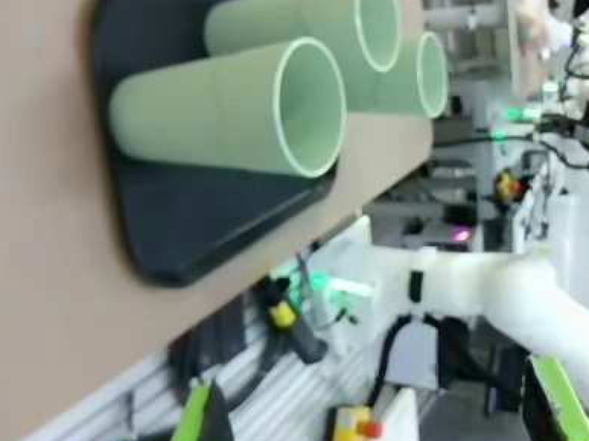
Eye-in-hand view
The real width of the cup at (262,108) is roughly 7.2 cm.
